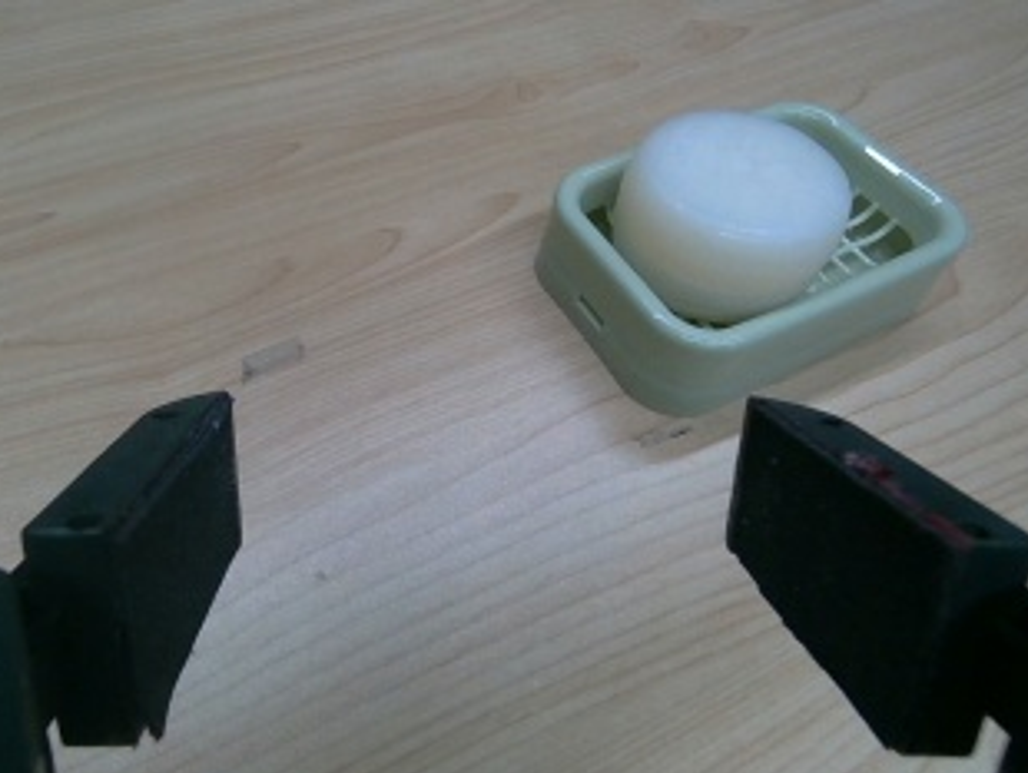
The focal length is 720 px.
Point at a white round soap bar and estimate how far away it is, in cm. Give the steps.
Pixel: (734, 190)
Opposite edges: (652, 133), (804, 286)
Size in pixels = √((804 - 652)² + (286 - 133)²) = 216 px
True size ≈ 6.4 cm
Distance from the camera = focal length × true size / size in pixels = 720 × 6.4 / 216 = 21.3 cm
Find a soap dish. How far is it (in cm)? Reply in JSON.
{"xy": [684, 366], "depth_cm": 20.8}
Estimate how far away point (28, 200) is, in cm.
27.3
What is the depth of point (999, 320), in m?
0.250
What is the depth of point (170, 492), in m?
0.077
